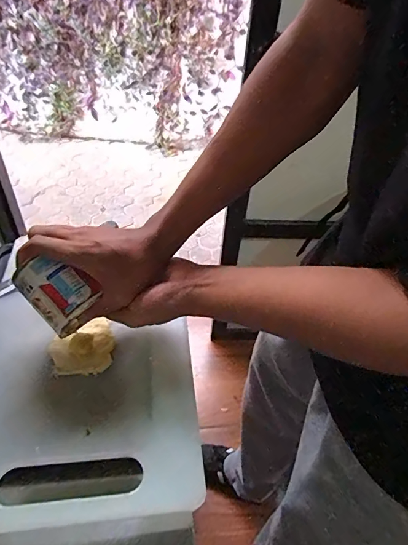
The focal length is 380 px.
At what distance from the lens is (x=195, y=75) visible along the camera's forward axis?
8.230ft

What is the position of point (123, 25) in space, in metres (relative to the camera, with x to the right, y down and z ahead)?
(-0.517, -1.580, 2.412)

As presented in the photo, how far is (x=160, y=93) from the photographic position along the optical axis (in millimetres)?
2550

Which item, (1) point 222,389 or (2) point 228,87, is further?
(2) point 228,87

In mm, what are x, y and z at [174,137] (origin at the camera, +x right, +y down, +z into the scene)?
(-204, -943, 2633)

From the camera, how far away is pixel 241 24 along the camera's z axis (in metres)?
2.389

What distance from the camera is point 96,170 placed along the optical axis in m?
2.385

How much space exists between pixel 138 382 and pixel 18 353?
0.491ft

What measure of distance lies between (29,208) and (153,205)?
0.679m

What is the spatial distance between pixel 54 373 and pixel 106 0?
8.869 feet

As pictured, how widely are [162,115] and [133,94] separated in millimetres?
235

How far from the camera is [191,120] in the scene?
2.601 metres

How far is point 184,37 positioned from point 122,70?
0.457 m

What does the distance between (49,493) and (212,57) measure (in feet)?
8.739

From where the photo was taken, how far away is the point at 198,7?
235.9 cm

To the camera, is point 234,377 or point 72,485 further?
point 234,377

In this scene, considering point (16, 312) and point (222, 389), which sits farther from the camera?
point (222, 389)

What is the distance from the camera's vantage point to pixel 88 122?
2658 mm

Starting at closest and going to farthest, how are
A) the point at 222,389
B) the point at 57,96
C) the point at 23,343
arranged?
the point at 23,343 < the point at 222,389 < the point at 57,96

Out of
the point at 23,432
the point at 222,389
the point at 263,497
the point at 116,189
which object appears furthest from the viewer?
the point at 116,189

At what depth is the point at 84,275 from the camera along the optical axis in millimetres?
393

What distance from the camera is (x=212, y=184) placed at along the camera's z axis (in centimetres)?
39.1

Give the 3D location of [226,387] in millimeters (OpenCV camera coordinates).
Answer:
(77, 394, 1296)
